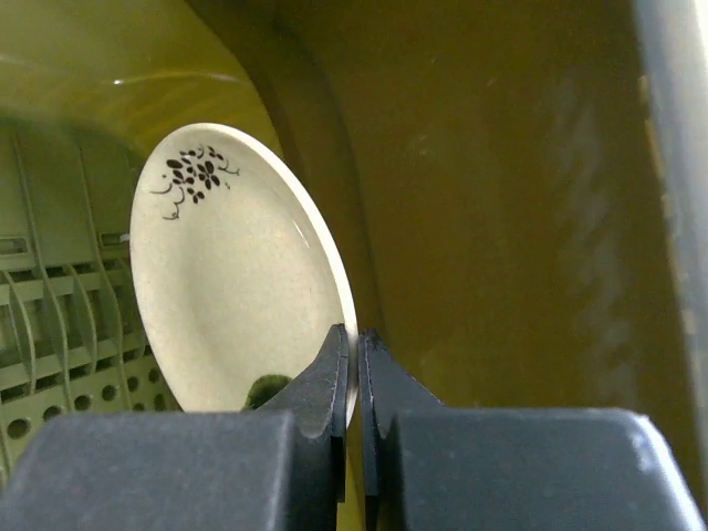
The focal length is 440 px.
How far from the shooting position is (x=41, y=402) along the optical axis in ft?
0.742

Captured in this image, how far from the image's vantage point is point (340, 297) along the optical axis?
13.5cm

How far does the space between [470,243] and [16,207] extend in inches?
9.42

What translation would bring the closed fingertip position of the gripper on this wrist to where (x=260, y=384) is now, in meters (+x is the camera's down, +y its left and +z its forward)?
(0.026, 0.040, 0.035)

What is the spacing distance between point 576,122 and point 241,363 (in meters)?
0.172

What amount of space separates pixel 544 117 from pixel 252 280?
14.0 cm

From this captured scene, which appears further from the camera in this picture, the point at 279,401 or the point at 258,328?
the point at 258,328

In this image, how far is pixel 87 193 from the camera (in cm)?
26.1

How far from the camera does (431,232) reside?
0.769ft

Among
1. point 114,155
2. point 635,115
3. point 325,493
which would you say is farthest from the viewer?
point 114,155

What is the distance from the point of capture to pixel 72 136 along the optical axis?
0.839 feet

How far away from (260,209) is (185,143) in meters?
0.037

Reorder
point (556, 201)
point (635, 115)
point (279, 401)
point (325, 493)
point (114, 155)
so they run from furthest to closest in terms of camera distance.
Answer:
point (114, 155), point (556, 201), point (635, 115), point (279, 401), point (325, 493)

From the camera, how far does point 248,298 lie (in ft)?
0.578

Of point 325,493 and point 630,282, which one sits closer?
point 325,493

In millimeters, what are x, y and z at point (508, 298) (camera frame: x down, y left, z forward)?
(14, -73, 218)

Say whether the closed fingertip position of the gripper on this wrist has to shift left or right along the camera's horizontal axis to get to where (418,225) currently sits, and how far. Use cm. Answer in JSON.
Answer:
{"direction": "right", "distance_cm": 3.4}

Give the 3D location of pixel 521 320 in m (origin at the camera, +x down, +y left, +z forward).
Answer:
(0.025, -0.079, 0.216)

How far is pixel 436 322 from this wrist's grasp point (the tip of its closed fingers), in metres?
0.105

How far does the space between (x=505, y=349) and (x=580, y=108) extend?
0.118m

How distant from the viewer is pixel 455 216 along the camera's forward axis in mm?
225

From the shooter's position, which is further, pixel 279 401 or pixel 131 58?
pixel 131 58

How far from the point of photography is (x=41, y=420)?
226 mm

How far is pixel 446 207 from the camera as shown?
8.93 inches

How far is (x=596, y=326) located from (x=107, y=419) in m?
0.199

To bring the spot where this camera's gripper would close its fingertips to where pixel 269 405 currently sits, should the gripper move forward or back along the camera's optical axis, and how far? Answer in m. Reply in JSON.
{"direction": "back", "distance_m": 0.065}

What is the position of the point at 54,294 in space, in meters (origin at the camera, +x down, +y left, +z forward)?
(0.013, 0.169, 0.236)
